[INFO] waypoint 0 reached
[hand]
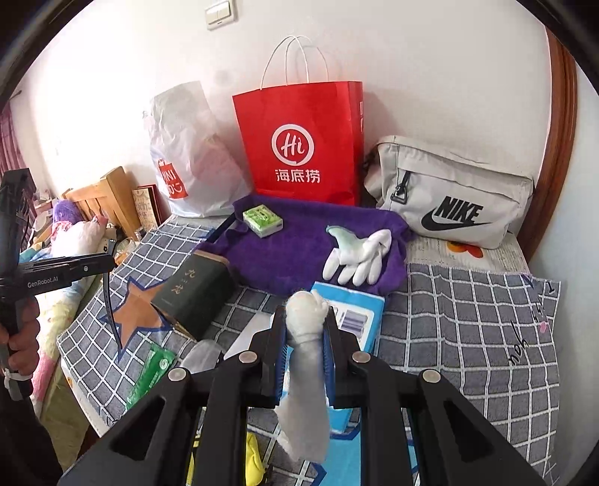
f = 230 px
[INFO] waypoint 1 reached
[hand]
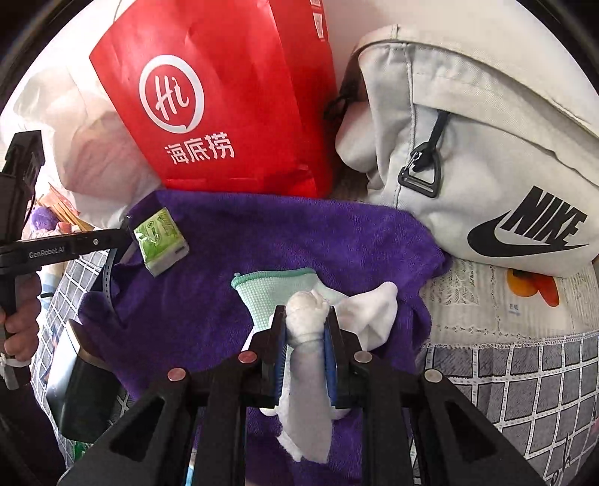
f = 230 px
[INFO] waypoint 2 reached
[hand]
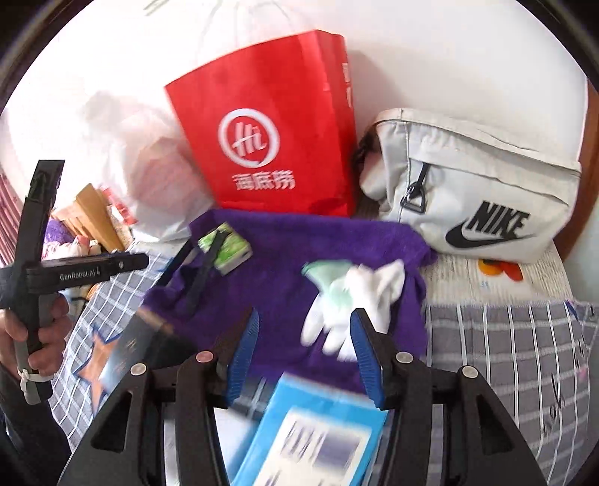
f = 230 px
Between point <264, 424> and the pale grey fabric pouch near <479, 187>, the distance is 31 cm.
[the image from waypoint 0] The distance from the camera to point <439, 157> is 32 cm.
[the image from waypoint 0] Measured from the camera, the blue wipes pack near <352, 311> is 25 cm away.
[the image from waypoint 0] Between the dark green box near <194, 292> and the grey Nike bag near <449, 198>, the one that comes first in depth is the dark green box.
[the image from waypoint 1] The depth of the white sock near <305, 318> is 11 cm.
